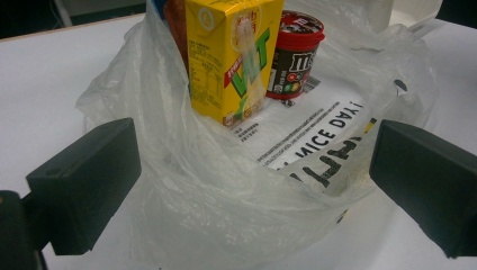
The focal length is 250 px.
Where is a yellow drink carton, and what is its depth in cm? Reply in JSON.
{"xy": [233, 56], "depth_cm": 17.6}
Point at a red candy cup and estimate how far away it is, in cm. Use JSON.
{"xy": [295, 53], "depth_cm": 23.3}
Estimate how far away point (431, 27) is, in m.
0.501
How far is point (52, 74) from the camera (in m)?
0.271
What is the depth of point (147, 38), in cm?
16.2
